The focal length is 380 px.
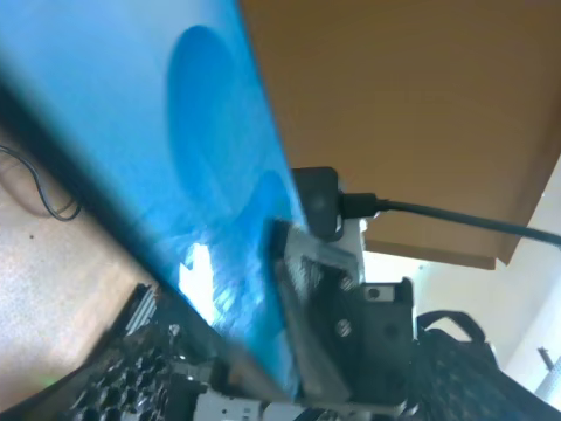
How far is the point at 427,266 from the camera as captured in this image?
9.604ft

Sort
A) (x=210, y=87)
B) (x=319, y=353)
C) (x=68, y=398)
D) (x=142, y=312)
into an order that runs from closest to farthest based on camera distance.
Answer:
(x=68, y=398), (x=210, y=87), (x=319, y=353), (x=142, y=312)

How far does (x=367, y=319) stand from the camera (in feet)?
0.59

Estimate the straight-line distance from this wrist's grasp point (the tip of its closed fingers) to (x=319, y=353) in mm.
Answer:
56

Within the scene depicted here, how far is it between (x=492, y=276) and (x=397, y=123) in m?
2.62

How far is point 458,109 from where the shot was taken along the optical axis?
74.0 cm

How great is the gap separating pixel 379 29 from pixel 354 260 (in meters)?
0.65

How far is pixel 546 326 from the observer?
282.0 centimetres

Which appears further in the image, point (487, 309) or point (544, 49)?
point (487, 309)

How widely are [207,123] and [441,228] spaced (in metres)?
0.91

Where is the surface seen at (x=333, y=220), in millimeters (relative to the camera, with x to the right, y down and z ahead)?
(31, 6, 220)

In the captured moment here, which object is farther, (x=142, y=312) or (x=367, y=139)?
(x=367, y=139)

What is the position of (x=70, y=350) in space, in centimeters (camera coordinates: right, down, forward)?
(-26.9, 18.0, 49.9)

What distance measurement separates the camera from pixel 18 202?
38.6cm

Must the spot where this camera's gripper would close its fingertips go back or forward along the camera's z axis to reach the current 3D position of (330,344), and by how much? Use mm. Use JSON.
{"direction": "forward", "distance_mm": 54}

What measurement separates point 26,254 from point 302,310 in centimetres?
38.3

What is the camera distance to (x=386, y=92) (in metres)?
0.75

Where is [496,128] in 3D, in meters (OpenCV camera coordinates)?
(0.439, -0.168, 0.745)

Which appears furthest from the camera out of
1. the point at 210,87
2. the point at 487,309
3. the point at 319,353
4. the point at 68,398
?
the point at 487,309

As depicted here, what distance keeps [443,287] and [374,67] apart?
2701 mm

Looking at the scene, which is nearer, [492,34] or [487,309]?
[492,34]

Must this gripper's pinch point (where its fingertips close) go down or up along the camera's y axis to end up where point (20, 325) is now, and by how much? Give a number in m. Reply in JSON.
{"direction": "down", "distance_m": 0.086}

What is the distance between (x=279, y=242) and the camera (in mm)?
122

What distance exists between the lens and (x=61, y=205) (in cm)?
45.1

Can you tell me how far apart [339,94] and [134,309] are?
1.829ft

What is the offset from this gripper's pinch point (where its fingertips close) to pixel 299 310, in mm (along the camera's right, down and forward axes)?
(3, 2, 40)

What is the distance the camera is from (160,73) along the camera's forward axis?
6.8cm
